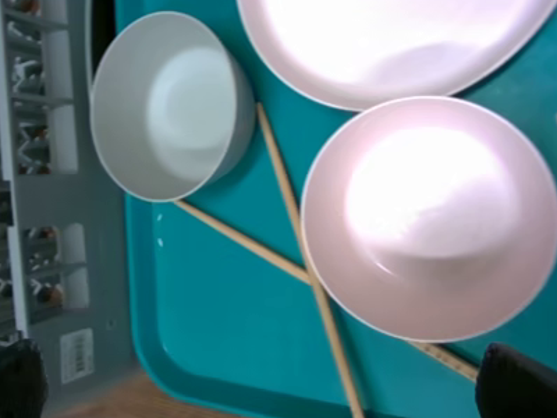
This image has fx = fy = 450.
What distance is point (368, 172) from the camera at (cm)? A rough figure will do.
The depth at point (368, 172) is 27 cm.
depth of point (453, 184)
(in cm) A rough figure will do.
From the lens, point (453, 184) is about 25 cm away.
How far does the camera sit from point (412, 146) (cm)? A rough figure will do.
The distance between the lens and point (412, 146) is 26 cm.
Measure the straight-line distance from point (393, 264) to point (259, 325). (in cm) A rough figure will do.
The 3D distance between point (393, 264) and point (259, 325) comes to 11 cm.
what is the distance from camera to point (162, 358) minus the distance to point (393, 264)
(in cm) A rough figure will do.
From the viewpoint, point (162, 358) is farther than point (393, 264) by approximately 8 cm.
